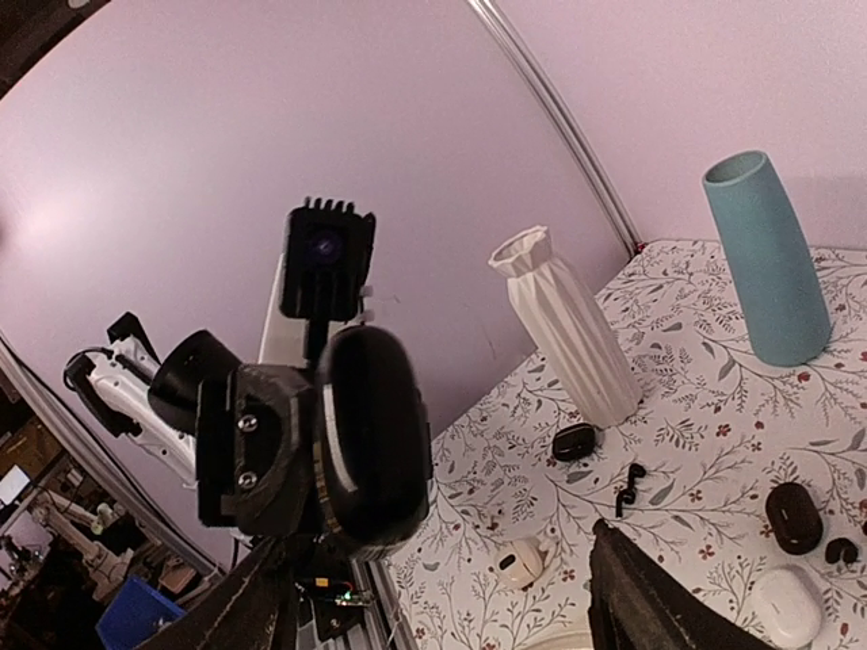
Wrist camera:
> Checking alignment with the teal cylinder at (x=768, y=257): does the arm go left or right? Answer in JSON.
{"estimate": "right"}
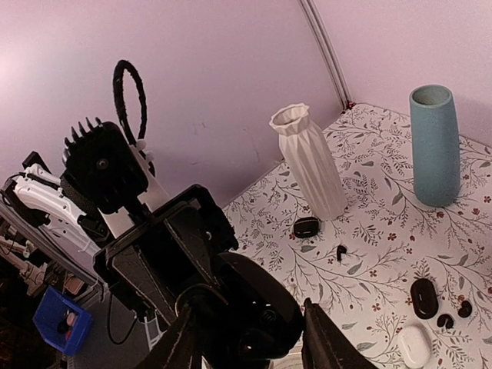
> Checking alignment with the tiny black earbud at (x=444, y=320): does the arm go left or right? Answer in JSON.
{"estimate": "right"}
